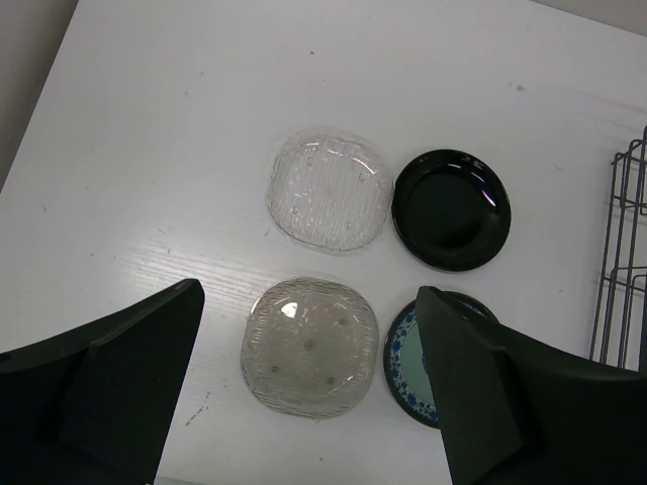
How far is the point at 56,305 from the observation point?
413 millimetres

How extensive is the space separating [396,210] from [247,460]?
31.6 centimetres

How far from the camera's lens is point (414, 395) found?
0.441 metres

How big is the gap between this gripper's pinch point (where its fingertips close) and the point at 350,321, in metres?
0.310

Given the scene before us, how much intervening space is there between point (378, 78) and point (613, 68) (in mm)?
349

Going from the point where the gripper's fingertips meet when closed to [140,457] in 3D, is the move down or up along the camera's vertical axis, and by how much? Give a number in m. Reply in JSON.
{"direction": "down", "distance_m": 0.039}

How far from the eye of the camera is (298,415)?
0.424m

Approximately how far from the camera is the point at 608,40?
0.568m

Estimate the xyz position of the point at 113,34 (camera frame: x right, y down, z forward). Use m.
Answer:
(-0.253, -0.255, 0.473)

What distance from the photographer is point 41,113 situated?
1.461ft

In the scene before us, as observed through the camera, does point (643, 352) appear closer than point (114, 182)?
No

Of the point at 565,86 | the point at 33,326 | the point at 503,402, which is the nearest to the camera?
the point at 503,402

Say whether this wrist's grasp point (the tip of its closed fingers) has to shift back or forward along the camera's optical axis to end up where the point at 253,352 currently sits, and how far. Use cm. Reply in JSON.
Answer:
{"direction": "forward", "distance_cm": 27.9}

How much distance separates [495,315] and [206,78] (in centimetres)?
45.1

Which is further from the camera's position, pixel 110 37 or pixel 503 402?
pixel 110 37

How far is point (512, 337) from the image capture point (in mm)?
92

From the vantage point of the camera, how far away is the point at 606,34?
57.0 cm

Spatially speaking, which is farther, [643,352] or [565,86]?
[565,86]

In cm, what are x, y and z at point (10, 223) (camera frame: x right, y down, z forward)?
(-33.5, -2.4, 42.1)

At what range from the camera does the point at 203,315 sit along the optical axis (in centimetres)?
43.1

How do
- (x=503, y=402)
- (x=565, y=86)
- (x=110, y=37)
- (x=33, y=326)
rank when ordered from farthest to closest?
(x=565, y=86) > (x=110, y=37) > (x=33, y=326) > (x=503, y=402)

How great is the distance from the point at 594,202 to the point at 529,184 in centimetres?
9.5

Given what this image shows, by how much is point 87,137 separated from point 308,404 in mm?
388

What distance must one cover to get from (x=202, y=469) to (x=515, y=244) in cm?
44.0

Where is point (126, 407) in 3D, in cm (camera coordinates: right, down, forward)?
(-4.8, 3.9, 9.5)

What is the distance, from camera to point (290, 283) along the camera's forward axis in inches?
17.59

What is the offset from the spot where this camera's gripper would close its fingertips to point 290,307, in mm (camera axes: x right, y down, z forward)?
(-30, 52, 294)
